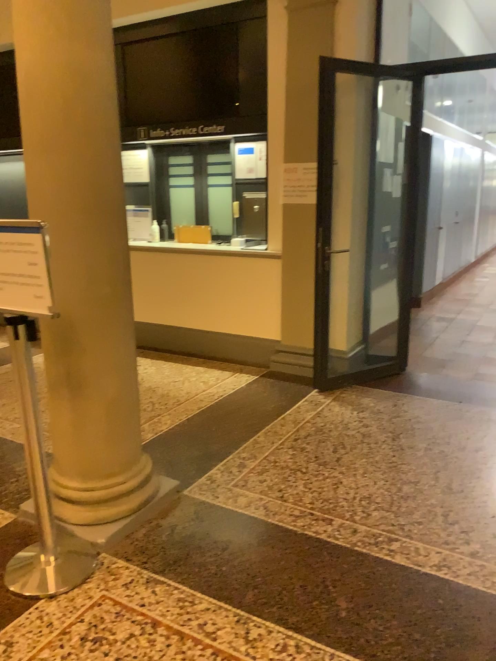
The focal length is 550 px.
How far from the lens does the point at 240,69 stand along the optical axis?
14.9 ft

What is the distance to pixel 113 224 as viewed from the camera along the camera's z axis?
7.31 ft

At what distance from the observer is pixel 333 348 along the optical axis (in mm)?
4402

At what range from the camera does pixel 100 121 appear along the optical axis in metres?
2.13

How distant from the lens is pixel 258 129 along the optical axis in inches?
180

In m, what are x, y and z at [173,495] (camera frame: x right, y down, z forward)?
(-0.36, 0.85, 2.69)

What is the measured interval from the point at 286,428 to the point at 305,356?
3.61ft

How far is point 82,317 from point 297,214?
2430 millimetres

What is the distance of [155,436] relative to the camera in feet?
11.0

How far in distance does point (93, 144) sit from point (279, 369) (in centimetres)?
279

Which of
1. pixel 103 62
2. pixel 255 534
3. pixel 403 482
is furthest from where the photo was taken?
pixel 403 482

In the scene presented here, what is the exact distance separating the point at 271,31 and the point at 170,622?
12.4ft

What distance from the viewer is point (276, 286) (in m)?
4.57

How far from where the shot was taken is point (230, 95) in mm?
4684

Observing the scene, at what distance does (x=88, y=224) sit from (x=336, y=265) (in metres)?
2.46

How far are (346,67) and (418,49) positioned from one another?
784 millimetres

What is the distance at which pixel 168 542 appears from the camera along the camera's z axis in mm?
2320

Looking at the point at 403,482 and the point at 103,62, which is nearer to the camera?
the point at 103,62

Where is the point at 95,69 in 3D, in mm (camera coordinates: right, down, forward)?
(-577, -967, 2088)

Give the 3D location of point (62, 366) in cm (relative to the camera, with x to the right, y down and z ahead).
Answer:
(-77, 18, 228)

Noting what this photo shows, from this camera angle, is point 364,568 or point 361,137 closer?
point 364,568

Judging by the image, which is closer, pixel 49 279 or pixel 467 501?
pixel 49 279

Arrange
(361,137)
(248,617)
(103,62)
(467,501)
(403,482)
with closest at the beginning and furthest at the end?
(248,617) < (103,62) < (467,501) < (403,482) < (361,137)
